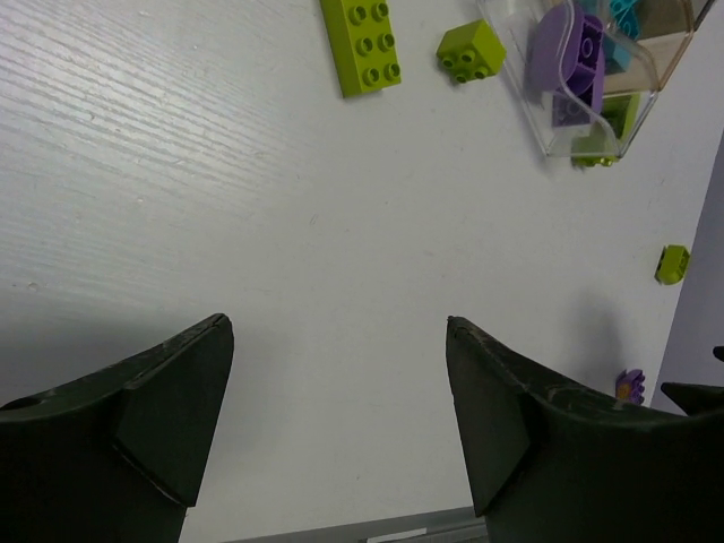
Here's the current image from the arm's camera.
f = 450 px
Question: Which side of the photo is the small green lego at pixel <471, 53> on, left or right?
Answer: right

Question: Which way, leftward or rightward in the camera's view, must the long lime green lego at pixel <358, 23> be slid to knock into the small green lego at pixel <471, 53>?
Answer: rightward

